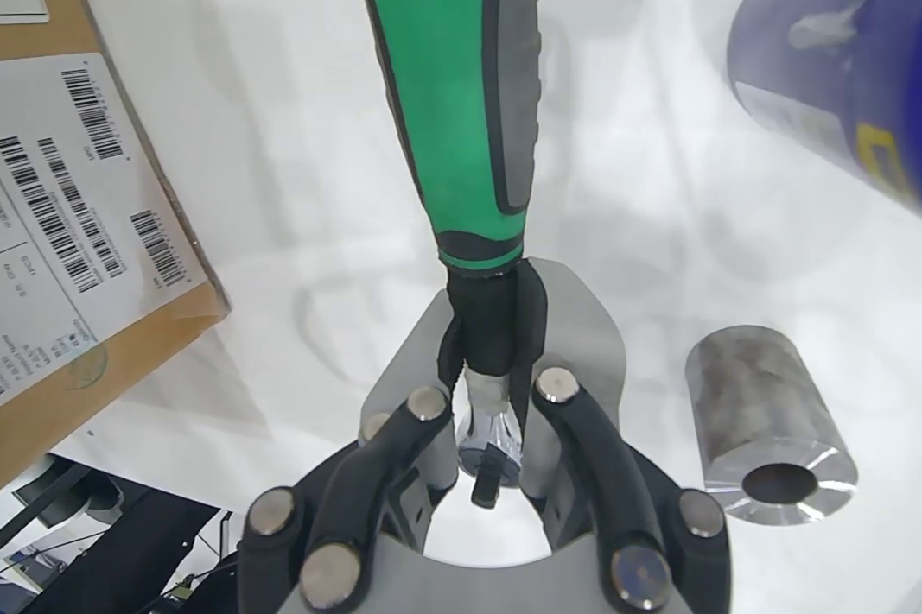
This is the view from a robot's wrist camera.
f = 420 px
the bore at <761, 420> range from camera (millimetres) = 109
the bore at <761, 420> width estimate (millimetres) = 39
